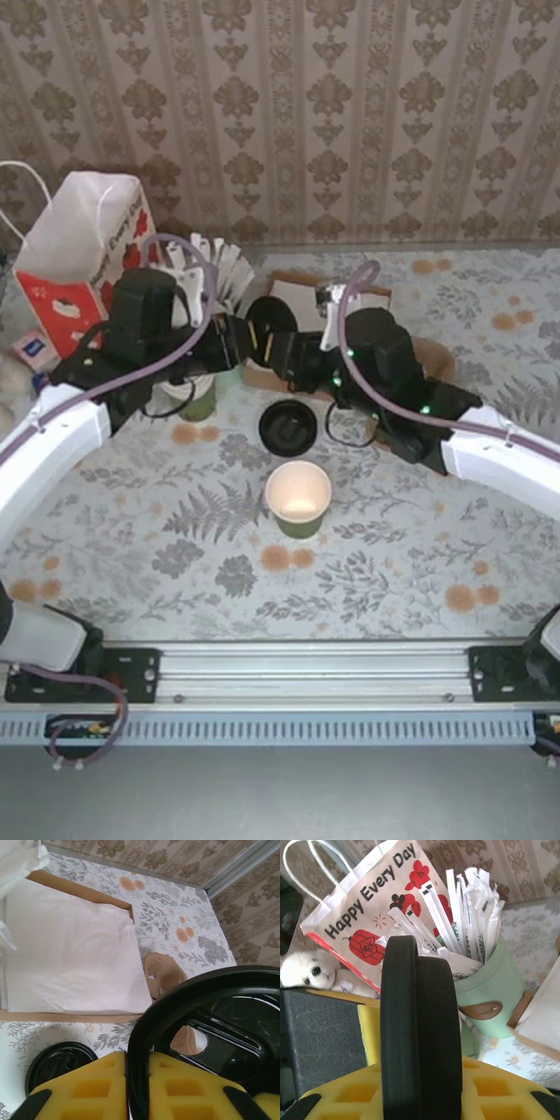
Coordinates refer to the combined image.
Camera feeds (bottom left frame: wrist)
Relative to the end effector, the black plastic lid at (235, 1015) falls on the right.
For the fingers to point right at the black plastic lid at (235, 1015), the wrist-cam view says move up.
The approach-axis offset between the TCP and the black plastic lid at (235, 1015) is 1.3 cm.
